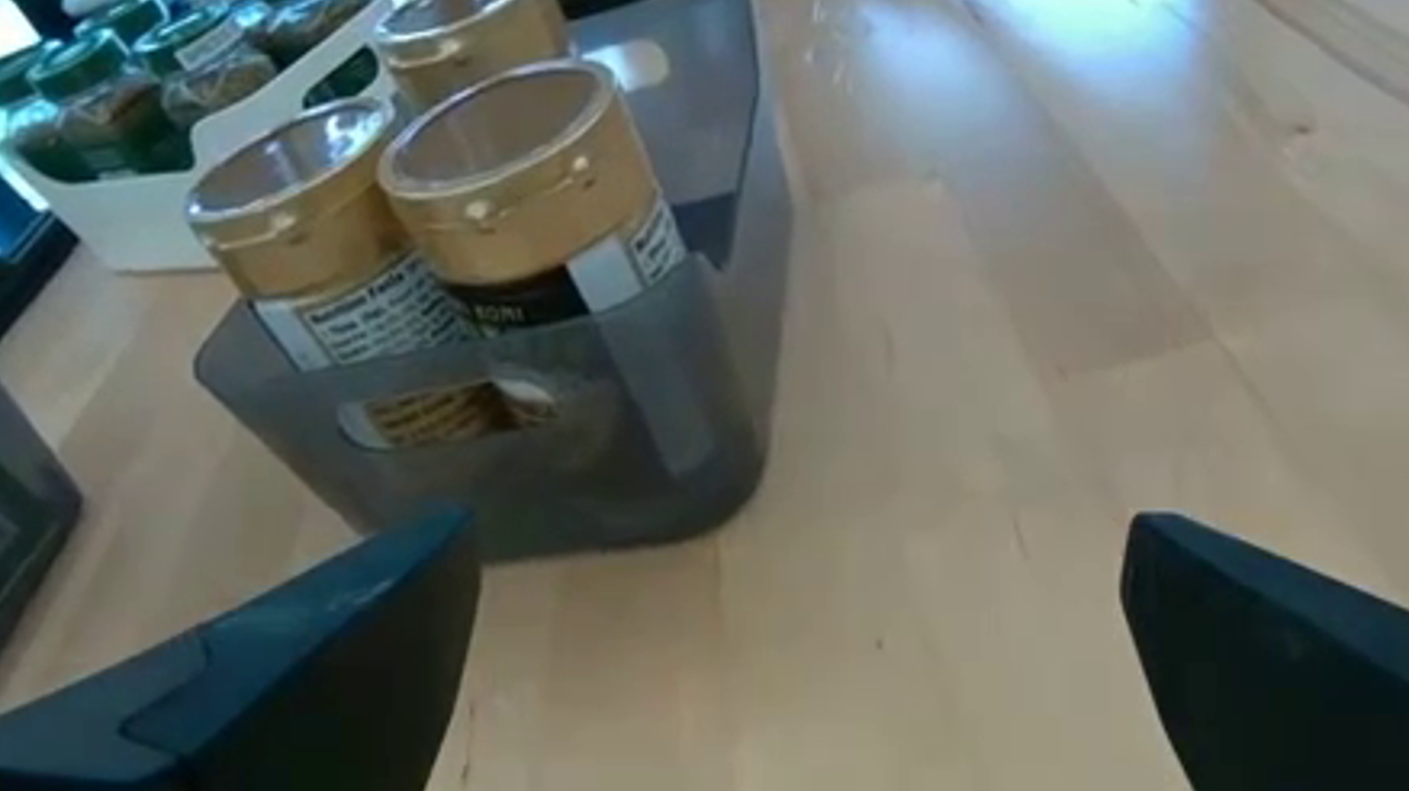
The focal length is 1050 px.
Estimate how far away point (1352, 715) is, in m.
0.075
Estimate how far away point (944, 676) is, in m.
0.223
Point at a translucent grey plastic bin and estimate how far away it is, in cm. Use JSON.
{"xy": [632, 474], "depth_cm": 26.3}
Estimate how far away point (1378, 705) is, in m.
0.073
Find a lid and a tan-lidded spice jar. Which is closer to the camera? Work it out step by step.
Lid: pixel (91, 59), depth ≈ 47.9 cm
Tan-lidded spice jar: pixel (468, 30), depth ≈ 30.2 cm
Comparison: 30.2 < 47.9
Closer to the camera: tan-lidded spice jar
